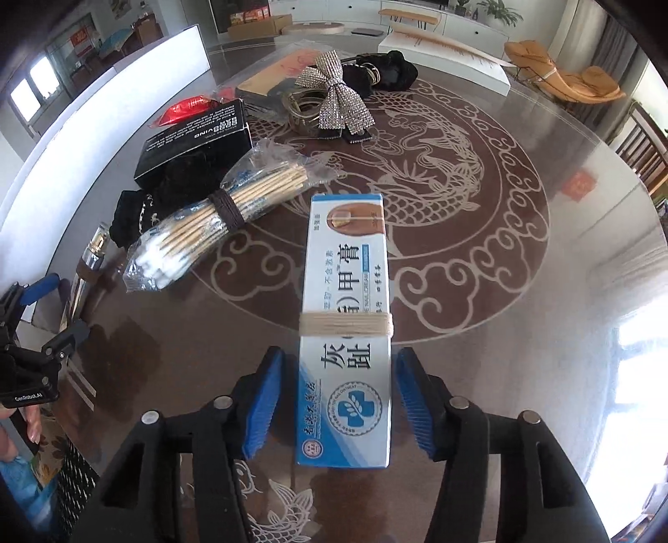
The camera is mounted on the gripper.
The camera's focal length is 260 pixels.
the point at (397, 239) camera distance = 15.4 cm
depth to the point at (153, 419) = 6.1 cm
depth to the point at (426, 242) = 15.3 cm
